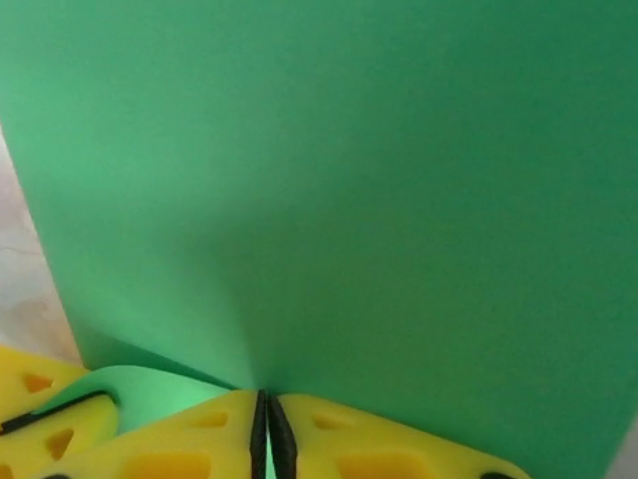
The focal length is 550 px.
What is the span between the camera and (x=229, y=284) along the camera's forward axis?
0.08 m

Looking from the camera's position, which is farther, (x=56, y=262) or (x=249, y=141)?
(x=56, y=262)

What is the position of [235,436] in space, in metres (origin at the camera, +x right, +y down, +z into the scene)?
(-0.011, 0.026, 0.072)

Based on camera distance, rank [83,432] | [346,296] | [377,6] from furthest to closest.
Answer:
[83,432] → [346,296] → [377,6]

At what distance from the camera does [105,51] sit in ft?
0.23

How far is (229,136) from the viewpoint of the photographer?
0.07 meters

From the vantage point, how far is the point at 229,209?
75 millimetres

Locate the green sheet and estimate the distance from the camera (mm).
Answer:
(356,114), 58 mm

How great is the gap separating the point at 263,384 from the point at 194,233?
2.8 cm

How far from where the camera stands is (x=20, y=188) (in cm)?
10.0

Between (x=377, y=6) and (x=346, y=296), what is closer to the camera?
(x=377, y=6)

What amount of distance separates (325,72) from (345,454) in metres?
0.05

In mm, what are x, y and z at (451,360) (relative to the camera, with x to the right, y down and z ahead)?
(16, 15, 68)

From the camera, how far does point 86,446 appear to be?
3.91 inches

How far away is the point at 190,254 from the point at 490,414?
0.155 ft

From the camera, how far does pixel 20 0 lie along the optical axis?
75 mm

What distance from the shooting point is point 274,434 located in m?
0.09

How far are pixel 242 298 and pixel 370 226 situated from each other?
0.03 meters
